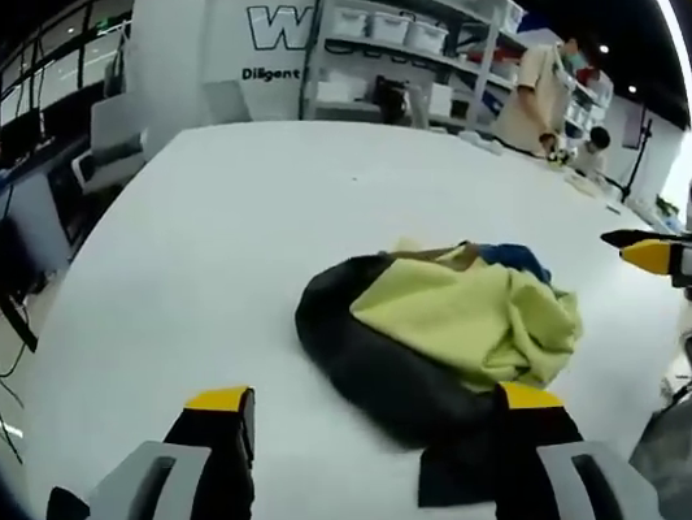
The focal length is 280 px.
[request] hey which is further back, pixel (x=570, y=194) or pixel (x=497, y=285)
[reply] Pixel (x=570, y=194), I'd say.
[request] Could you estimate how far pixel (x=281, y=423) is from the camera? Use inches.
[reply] Roughly 6.5 in.
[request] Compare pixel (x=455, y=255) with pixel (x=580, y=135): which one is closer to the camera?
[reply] It's pixel (x=455, y=255).
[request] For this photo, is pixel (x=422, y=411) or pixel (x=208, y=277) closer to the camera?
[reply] Pixel (x=422, y=411) is closest.
